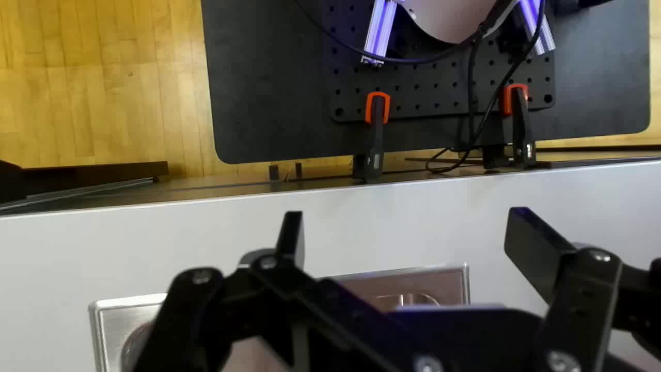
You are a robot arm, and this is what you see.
So how far away from us is the surface at (630, 184) in this picture? [cm]
That's 52.1 cm.
Say whether the surface at (617, 252) is located less than 30 cm from the camera that shot this. Yes or no?
No.
how far away is the surface at (547, 180) from the camera in this shot
[cm]
The surface at (547, 180) sits about 50.9 cm away.
Please report the distance between the lens and the surface at (506, 190). [cm]
Estimated at 50.5 cm.
Depth estimate for the surface at (301, 26), please. [cm]
The surface at (301, 26) sits about 48.0 cm away.
the depth at the surface at (477, 210)? [cm]
50.3 cm or so.
Report the depth value at the surface at (458, 35). [cm]
Maybe 48.5 cm.
